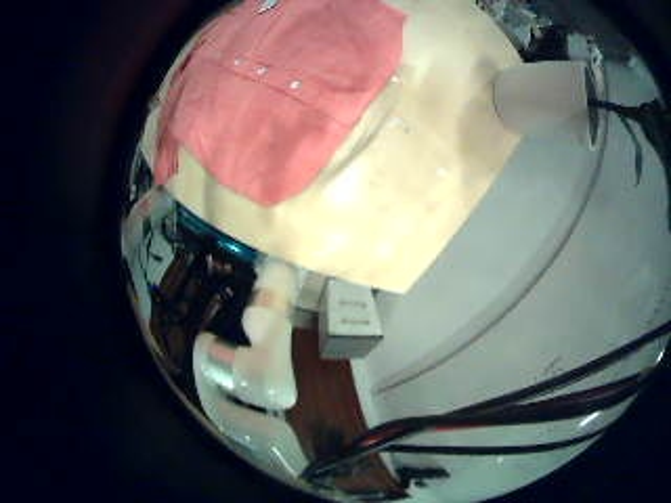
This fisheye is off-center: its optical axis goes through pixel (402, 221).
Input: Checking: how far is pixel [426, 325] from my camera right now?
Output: 0.840 meters.
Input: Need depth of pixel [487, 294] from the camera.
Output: 0.662 meters.
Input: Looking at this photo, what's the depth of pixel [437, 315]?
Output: 0.820 meters.
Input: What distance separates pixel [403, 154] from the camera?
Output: 0.273 meters.
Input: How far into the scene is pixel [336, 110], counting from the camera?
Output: 0.202 meters.
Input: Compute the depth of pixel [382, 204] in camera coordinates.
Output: 0.306 meters.
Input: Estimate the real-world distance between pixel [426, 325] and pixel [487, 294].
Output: 0.425 meters.
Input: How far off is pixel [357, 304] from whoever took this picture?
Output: 1.083 meters.
